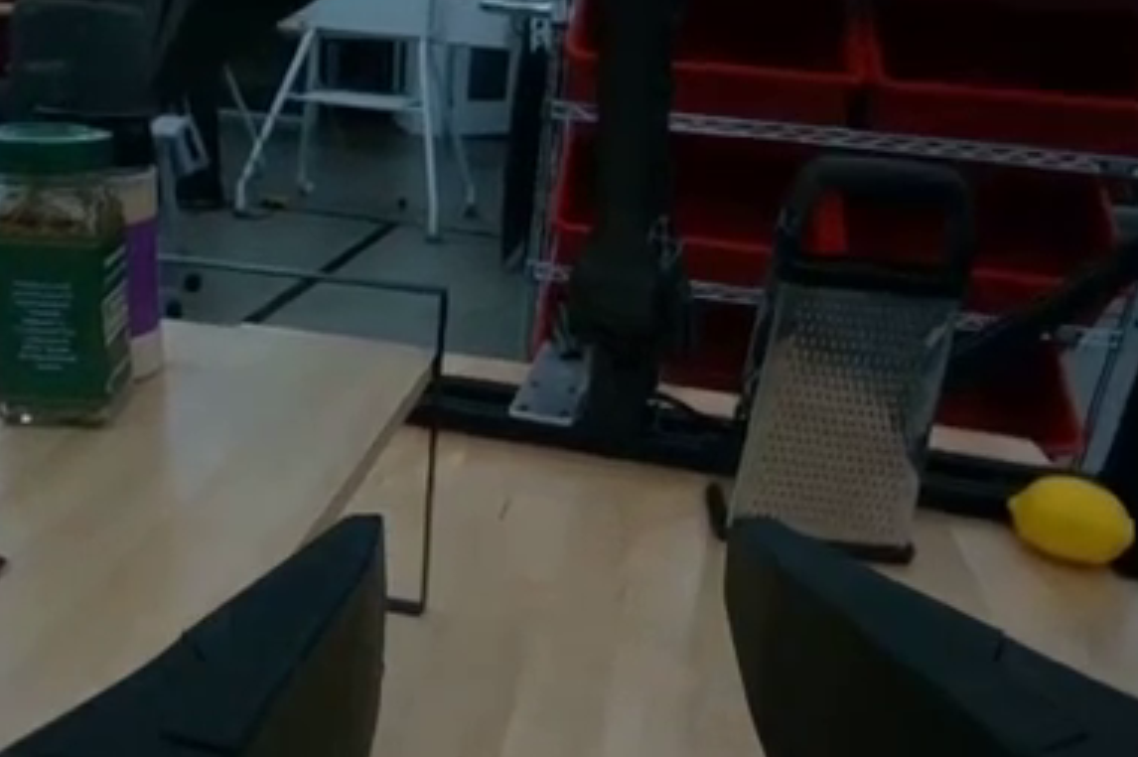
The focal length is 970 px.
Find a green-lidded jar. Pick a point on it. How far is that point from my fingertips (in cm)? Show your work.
Where the fingertips would meet: pixel (564, 566), depth ≈ 11.0 cm
Green-lidded jar: pixel (55, 207), depth ≈ 35.7 cm
Forward = object depth - fingertip depth = 35.7 - 11.0 = 24.7 cm
Right of the fingertips ≈ -16.6 cm
Down from the fingertips ≈ -9.0 cm
Distance = √(forward² + right² + down²) = √(24.7² + (-16.6)² + (-9.0)²) = 31.1 cm
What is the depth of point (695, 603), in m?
0.567
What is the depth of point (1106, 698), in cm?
6.6
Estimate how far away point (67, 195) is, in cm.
36.1
